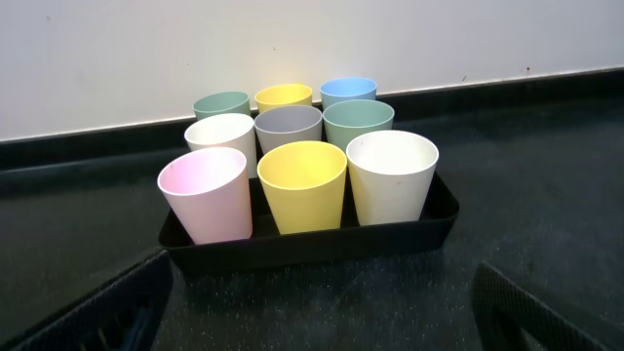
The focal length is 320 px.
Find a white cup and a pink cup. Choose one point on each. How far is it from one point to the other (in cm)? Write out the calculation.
White cup: pixel (391, 155), depth: about 29.5 cm
Pink cup: pixel (202, 179), depth: about 30.3 cm
Difference across the image: about 18.0 cm
Depth difference = 30.3 - 29.5 = 0.8 cm
Straight-line distance = sqrt(difference across the image^2 + depth difference^2) = sqrt(18.0^2 + 0.8^2) = 18.0 cm
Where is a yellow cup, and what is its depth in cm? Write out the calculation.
Position in the image: (302, 167)
Edges: (299, 141), (309, 230)
Apparent size = sqrt((309 - 299)^2 + (230 - 141)^2) = 90 px
Physical size: about 8.2 cm
Depth = focal length * physical size / apparent size = 320 * 8.2 / 90 = 29.2 cm
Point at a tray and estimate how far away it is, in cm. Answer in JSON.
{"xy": [269, 250], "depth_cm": 27.3}
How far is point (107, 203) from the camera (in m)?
0.405
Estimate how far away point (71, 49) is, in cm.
42.6
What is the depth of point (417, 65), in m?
0.464
